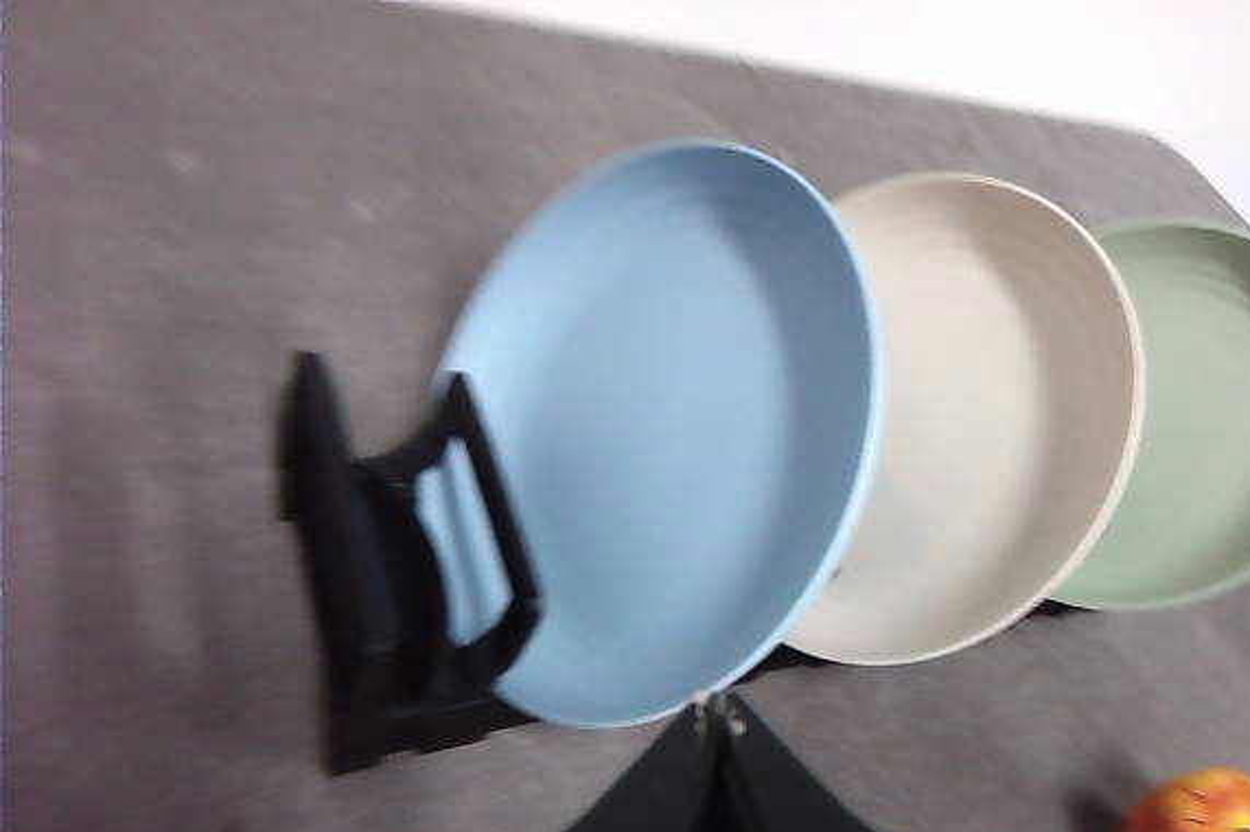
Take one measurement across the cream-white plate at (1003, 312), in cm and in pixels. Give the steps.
True size ≈ 18.5 cm
Opposite edges: (951, 652), (1003, 182)
Apparent size = √((1003 − 951)² + (652 − 182)²) = 473 px
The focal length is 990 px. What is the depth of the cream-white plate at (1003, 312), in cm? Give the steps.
Depth = focal length × true size ÷ apparent size = 990 × 18.5 ÷ 473 = 38.7 cm
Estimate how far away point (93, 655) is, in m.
0.33
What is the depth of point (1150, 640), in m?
0.55
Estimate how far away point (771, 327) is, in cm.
33.8
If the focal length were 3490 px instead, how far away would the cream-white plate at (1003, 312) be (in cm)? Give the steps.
Depth = focal length × true size ÷ apparent size = 3490 × 18.5 ÷ 473 = 136.5 cm
